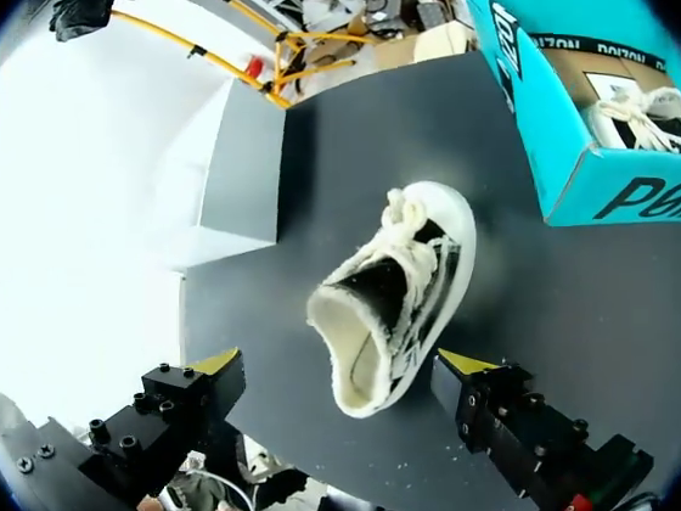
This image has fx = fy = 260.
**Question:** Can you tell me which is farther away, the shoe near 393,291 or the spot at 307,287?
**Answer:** The spot at 307,287, it's more distant.

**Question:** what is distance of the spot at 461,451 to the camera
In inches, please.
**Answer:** 8.0 inches, roughly.

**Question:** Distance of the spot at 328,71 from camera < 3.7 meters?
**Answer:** Yes

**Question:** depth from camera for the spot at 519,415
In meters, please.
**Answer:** About 0.050 meters.

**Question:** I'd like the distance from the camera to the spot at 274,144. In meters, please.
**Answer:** Close to 0.434 meters.

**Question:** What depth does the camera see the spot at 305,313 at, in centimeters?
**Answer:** Roughly 36.0 centimeters from the viewpoint.

